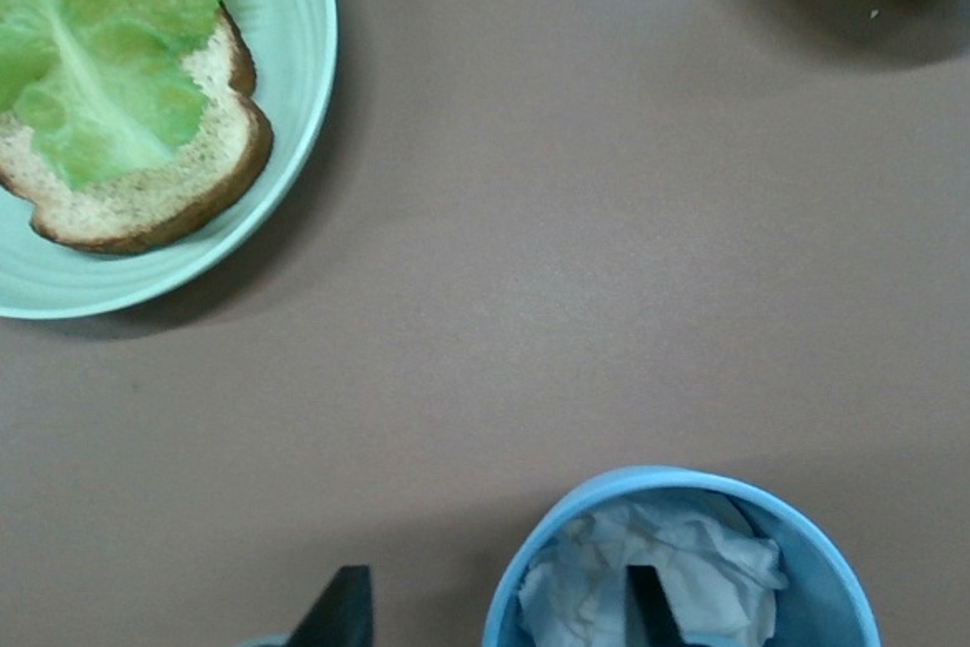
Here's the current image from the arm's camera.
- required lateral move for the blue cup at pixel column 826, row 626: Right
